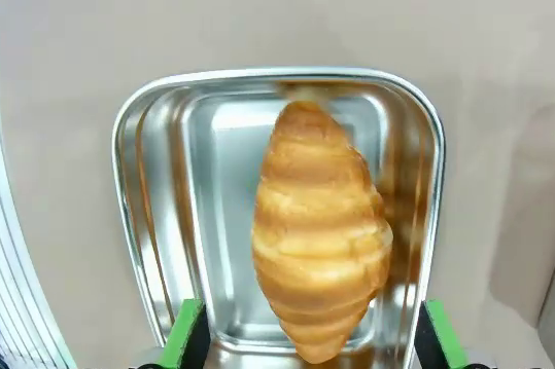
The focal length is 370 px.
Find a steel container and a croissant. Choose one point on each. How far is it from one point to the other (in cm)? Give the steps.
Steel container: at (151, 217), depth ≈ 15.9 cm
Croissant: at (318, 231), depth ≈ 15.5 cm
Offset across the image ≈ 7.6 cm
Depth offset = 15.9 - 15.5 = 0.4 cm
Total distance = sqrt(offset across the image^2 + depth offset^2) = sqrt(7.6^2 + 0.4^2) = 7.6 cm
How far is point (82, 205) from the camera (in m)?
0.205
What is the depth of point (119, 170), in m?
0.133
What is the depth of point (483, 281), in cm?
21.5
